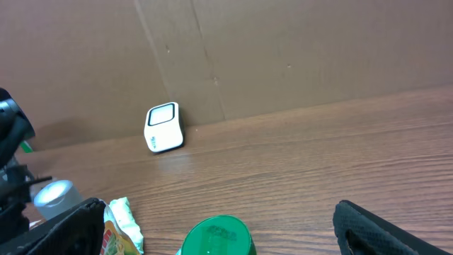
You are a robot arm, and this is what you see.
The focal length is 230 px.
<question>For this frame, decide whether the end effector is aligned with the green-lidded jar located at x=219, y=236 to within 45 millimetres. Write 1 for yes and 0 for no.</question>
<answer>0</answer>
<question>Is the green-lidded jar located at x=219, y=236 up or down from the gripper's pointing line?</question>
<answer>down</answer>
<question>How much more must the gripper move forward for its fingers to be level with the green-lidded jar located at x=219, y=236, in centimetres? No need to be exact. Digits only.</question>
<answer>8</answer>
